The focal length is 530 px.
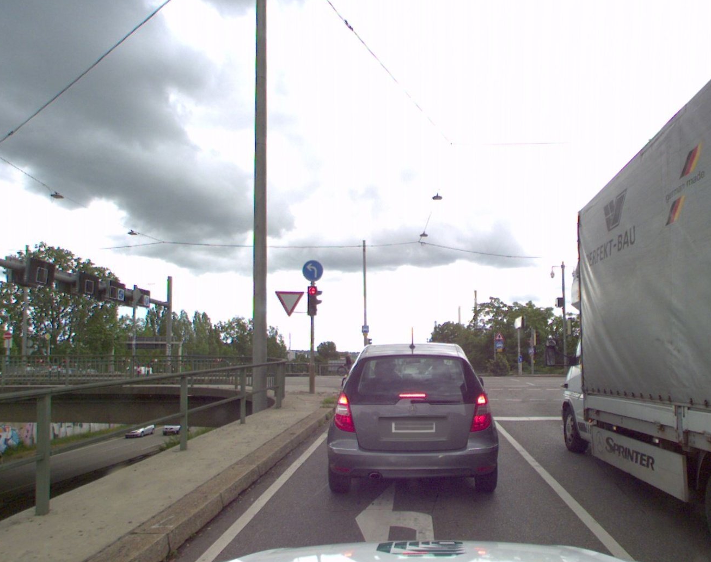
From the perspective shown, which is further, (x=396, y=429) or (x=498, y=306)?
(x=498, y=306)

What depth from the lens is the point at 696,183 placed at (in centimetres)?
358

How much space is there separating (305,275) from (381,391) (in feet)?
34.6

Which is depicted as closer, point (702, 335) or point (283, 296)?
point (702, 335)

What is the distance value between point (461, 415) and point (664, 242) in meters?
2.35

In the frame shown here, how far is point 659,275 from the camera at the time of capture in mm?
4029

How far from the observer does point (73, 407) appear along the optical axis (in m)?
19.2

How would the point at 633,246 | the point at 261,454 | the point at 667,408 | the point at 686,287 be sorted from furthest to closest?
the point at 261,454 > the point at 633,246 > the point at 667,408 > the point at 686,287

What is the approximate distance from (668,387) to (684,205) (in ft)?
4.50

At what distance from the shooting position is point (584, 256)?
5909 millimetres

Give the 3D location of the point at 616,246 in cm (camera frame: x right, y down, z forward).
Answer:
(253, -32, 489)

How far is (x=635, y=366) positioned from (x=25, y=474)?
146 feet

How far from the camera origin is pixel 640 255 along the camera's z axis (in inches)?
172

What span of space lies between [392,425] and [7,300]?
281ft

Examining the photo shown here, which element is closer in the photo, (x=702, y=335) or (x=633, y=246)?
(x=702, y=335)

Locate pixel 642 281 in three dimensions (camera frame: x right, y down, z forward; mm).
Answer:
(2448, 6, 4249)

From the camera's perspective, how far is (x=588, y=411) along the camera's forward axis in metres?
5.86

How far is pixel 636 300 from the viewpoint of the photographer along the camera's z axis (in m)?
4.32

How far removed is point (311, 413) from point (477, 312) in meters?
64.0

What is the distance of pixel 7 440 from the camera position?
47405 mm

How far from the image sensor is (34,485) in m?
34.1

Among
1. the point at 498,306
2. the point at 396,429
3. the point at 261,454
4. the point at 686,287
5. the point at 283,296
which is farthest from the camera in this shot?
the point at 498,306

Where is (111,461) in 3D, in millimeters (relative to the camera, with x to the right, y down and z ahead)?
(-18818, 14137, 42438)
